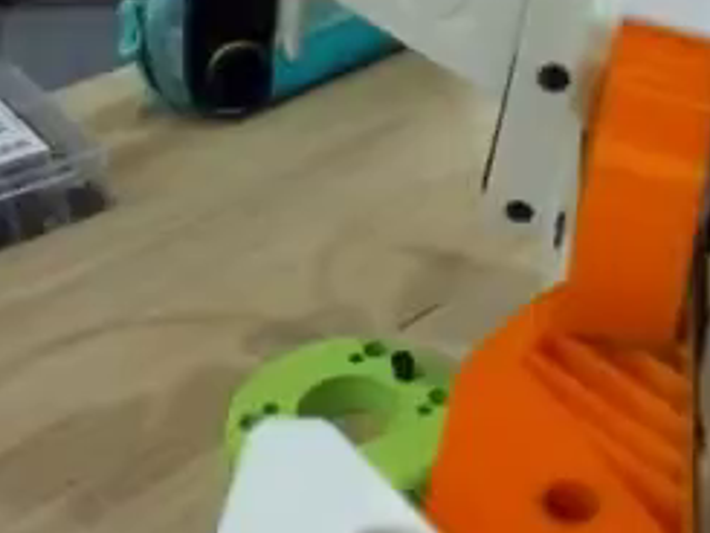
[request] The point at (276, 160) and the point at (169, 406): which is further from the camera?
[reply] point at (276, 160)
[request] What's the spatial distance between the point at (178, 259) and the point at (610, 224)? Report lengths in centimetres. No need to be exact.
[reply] 38
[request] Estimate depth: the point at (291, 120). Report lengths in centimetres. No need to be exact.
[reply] 63
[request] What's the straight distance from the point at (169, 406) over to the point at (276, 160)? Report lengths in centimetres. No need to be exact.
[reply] 19
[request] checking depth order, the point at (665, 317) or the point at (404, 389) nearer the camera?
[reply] point at (665, 317)
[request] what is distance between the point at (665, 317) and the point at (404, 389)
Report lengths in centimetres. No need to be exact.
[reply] 25
